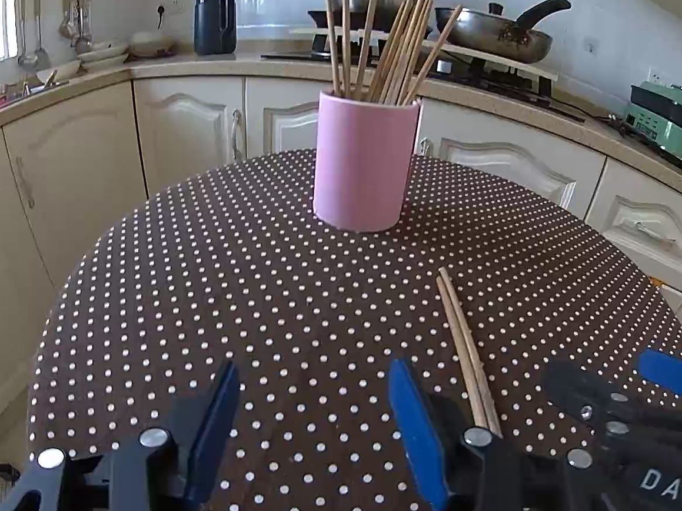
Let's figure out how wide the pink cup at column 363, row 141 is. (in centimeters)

7.7 cm

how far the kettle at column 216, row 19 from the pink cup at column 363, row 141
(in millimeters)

1041 mm

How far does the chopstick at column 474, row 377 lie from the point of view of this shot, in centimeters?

18.6 cm

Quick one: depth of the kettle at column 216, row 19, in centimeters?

91.9 cm

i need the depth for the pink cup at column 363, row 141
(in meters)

0.258 m

